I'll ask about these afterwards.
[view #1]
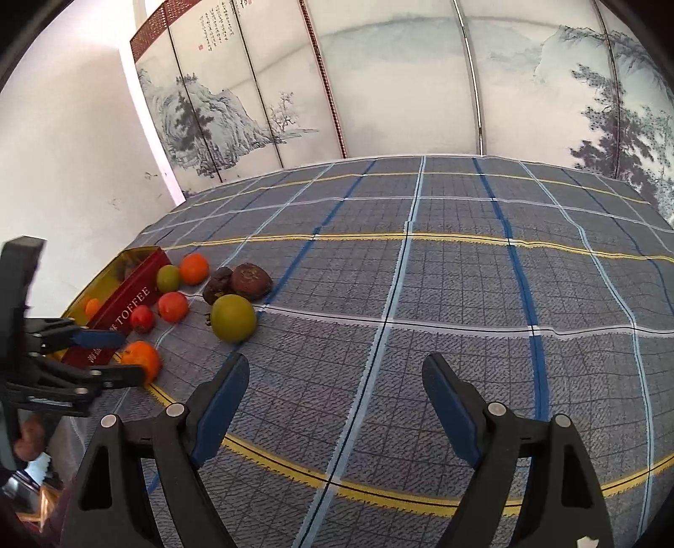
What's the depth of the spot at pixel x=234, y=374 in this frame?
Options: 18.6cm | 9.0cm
9.0cm
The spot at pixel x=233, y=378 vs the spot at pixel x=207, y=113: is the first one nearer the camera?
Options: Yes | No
Yes
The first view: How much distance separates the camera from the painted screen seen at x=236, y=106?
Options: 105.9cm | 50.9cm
105.9cm
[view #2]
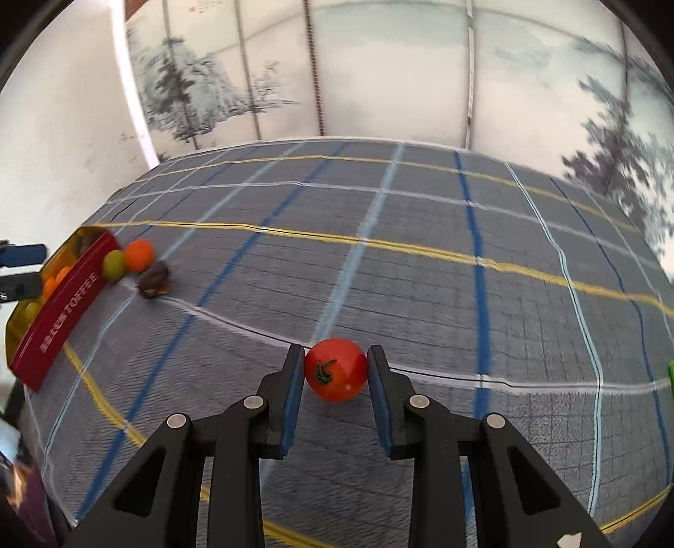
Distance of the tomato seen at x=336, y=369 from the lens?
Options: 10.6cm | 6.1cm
10.6cm
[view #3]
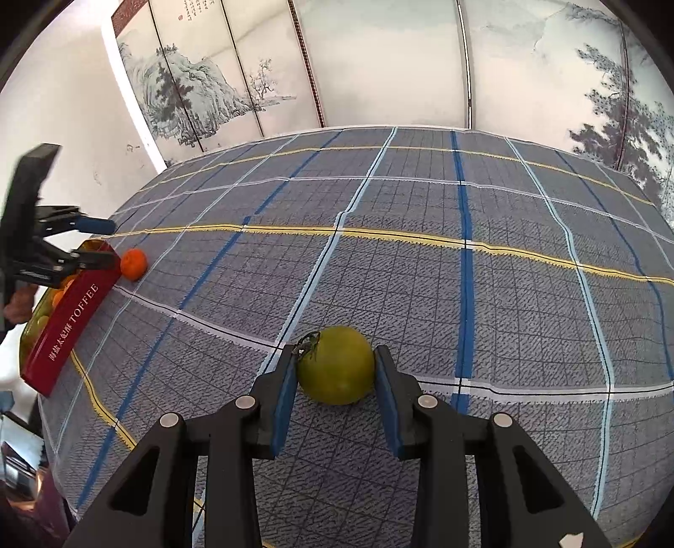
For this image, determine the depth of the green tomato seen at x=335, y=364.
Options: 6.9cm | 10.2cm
10.2cm
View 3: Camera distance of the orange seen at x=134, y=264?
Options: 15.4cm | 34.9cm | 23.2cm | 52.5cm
23.2cm
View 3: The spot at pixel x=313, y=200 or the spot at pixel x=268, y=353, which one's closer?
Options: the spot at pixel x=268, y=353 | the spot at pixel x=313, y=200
the spot at pixel x=268, y=353
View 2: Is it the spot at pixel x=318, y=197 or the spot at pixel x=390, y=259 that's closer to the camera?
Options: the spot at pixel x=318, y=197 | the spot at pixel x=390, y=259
the spot at pixel x=390, y=259
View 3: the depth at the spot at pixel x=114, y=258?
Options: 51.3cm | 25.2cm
25.2cm
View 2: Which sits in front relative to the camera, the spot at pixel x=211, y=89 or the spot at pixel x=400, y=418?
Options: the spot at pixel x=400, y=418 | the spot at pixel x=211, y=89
the spot at pixel x=400, y=418
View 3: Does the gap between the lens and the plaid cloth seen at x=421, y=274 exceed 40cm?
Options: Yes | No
No
